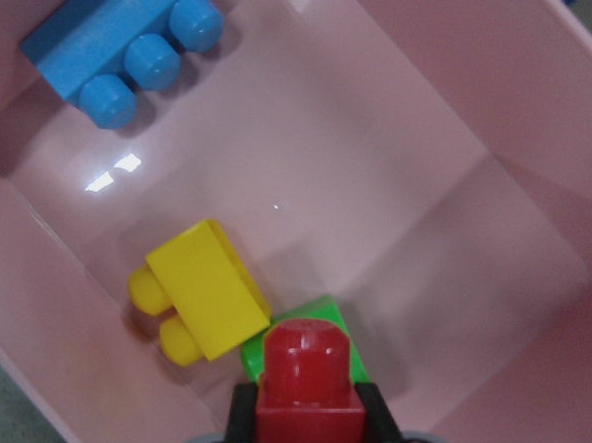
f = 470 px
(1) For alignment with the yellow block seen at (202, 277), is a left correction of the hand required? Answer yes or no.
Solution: yes
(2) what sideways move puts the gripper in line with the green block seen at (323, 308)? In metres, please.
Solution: Close to 0.015 m to the right.
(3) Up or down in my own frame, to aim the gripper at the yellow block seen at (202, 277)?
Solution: It's up in the gripper's frame.
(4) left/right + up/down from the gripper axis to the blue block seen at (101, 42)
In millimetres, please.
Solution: It's 100 mm to the left and 151 mm up.
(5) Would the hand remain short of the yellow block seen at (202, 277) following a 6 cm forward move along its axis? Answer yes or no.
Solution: yes
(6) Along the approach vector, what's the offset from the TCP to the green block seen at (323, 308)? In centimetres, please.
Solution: Roughly 8.5 cm ahead of the tips.
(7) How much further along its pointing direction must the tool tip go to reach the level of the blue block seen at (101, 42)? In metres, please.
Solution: Still 0.101 m.
